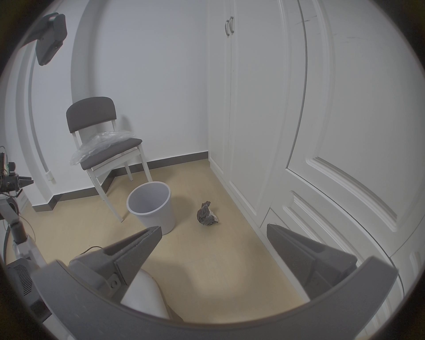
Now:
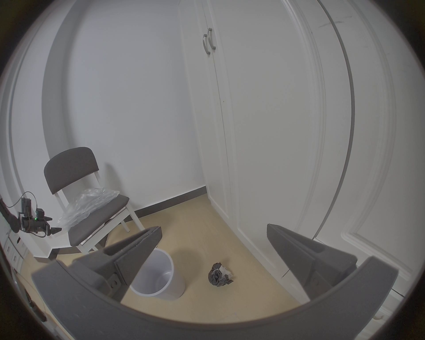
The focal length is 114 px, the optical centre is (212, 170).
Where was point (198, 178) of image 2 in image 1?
[203, 143]
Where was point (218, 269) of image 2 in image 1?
[207, 206]
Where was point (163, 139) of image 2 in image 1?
[178, 101]
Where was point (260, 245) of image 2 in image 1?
[246, 193]
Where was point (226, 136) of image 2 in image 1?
[232, 97]
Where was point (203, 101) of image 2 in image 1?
[218, 71]
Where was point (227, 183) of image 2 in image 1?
[227, 138]
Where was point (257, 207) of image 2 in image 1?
[246, 153]
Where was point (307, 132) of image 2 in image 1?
[280, 87]
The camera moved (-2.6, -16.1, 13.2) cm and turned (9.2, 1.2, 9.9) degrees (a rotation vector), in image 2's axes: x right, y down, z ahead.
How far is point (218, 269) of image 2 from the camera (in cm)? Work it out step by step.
In image 1: (207, 206)
Lens distortion: too large to triangulate
Depth by eye: about 40.4 cm
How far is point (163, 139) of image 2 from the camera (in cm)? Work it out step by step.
In image 1: (178, 101)
Lens distortion: too large to triangulate
Depth by eye: about 88.9 cm
